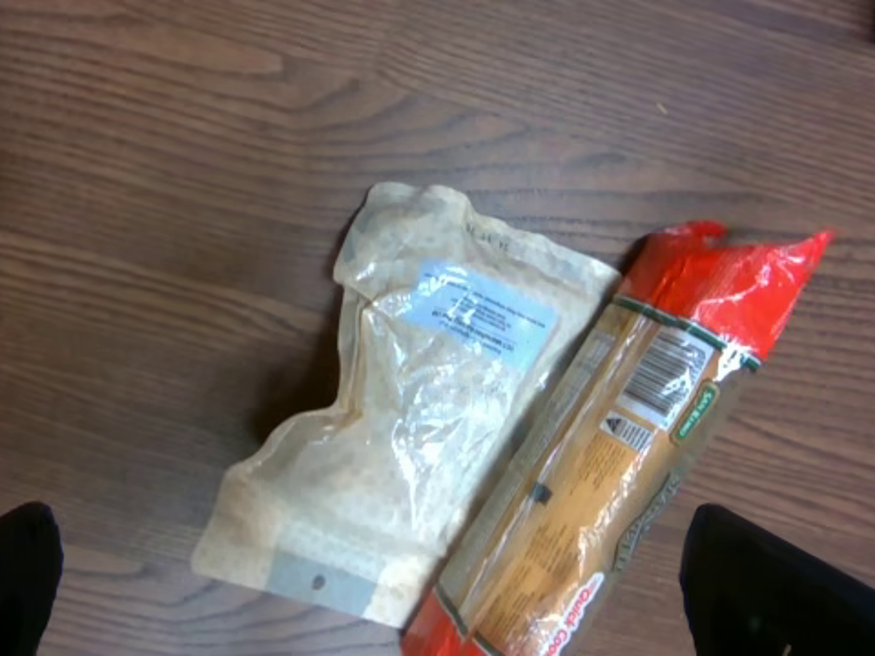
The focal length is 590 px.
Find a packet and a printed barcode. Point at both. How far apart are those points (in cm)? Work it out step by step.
Packet: at (474, 299), depth: about 28.6 cm
Printed barcode: at (657, 392), depth: about 27.1 cm
Difference in the image plane: about 9.2 cm
Depth difference = 28.6 - 27.1 = 1.5 cm
Straight-line distance = sqrt(difference in the image plane^2 + depth difference^2) = sqrt(9.2^2 + 1.5^2) = 9.3 cm
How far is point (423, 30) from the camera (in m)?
0.304
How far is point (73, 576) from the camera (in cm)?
33.5
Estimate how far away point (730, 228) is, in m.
0.320
